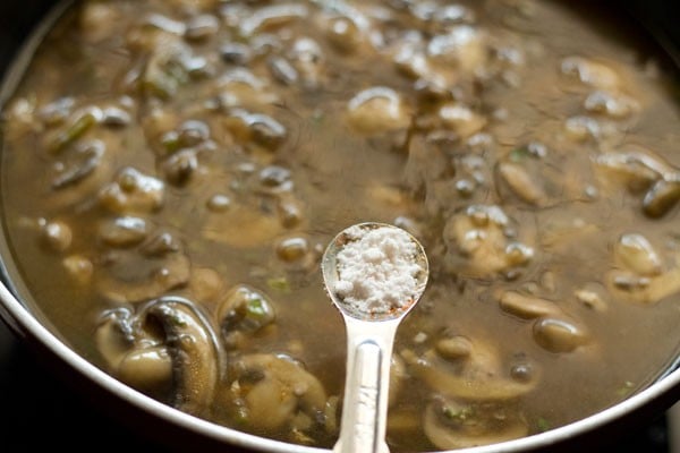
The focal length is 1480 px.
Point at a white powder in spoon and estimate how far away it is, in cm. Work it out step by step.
Pixel: (377, 270)
Endpoints: (368, 314), (385, 227)
Apparent size = √((385 - 368)² + (314 - 227)²) = 89 px
Physical size ≈ 2.3 cm
Depth = focal length · physical size / apparent size = 1480 · 2.3 / 89 = 38.2 cm
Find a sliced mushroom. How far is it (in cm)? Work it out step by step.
Pixel: (467, 375)
Endpoints: (406, 364), (533, 387)
Apparent size = √((533 - 406)² + (387 - 364)²) = 129 px
Physical size ≈ 3.5 cm
Depth = focal length · physical size / apparent size = 1480 · 3.5 / 129 = 40.2 cm
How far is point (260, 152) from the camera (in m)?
0.445
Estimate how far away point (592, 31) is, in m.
0.495
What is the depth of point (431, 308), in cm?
40.9
